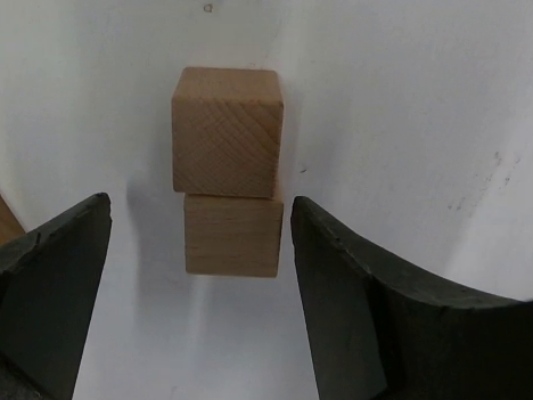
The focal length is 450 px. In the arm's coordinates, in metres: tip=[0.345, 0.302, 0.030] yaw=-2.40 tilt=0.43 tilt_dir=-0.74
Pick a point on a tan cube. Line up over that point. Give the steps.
Tan cube: at (232, 231)
Going straight down, the gripper lands at: (199, 204)
Gap right in the picture ≈ 0.012 m
Gap up in the picture ≈ 0.000 m
Picture right, in the arm's axes = (cos(yaw), sin(yaw)) = (cos(-2.40), sin(-2.40)) = (-0.737, -0.675)
Picture up, in the arm's axes = (-sin(yaw), cos(yaw)) = (0.675, -0.737)
Move = gap right × picture right + gap up × picture up = 0.012 × (-0.737, -0.675) + 0.000 × (0.675, -0.737) = (-0.009, -0.008) m
New position = tip + move = (0.345, 0.302) + (-0.009, -0.008) = (0.336, 0.294) m
Distance to move = √((-0.009)² + (-0.008)²) = 0.012 m
Lined up to begin with (within 0.02 m)? 0.012 < 0.02, so yes
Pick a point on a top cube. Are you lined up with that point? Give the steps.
Top cube: at (227, 111)
Going straight down, the gripper lands at: (199, 204)
Gap right in the picture ≈ 0.010 m
Gap up in the picture ≈ 0.039 m
Picture right, in the arm's axes = (cos(yaw), sin(yaw)) = (cos(-2.40), sin(-2.40)) = (-0.737, -0.675)
Picture up, in the arm's axes = (-sin(yaw), cos(yaw)) = (0.675, -0.737)
Move = gap right × picture right + gap up × picture up = 0.010 × (-0.737, -0.675) + 0.039 × (0.675, -0.737) = (0.019, -0.035) m
New position = tip + move = (0.345, 0.302) + (0.019, -0.035) = (0.364, 0.267) m
Distance to move = √(0.019² + (-0.035)²) = 0.040 m
Lined up (within 0.02 m)? 0.040 ≥ 0.02, so no
